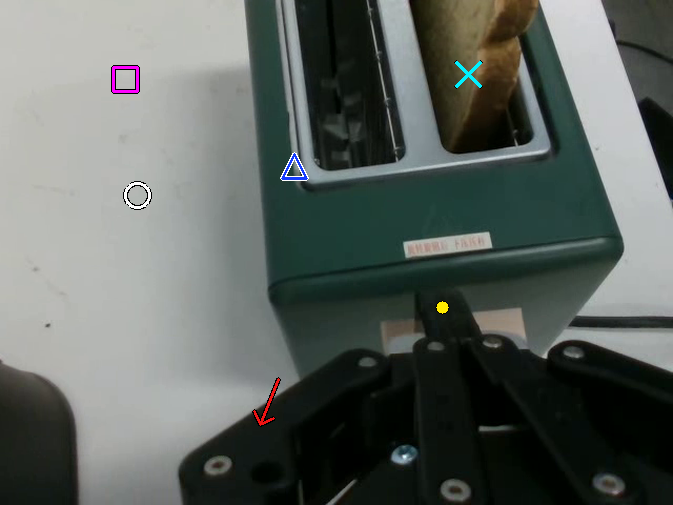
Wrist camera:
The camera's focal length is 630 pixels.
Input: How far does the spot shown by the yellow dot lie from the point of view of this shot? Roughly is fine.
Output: Approximately 0.18 m
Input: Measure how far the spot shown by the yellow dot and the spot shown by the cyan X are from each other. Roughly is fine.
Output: Approximately 0.11 m
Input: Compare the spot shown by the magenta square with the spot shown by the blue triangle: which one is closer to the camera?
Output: The spot shown by the blue triangle
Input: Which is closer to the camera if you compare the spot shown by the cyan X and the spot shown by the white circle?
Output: The spot shown by the cyan X
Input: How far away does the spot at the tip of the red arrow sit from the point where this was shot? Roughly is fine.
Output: Approximately 0.12 m
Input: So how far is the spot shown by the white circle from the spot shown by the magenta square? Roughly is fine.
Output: Approximately 0.10 m
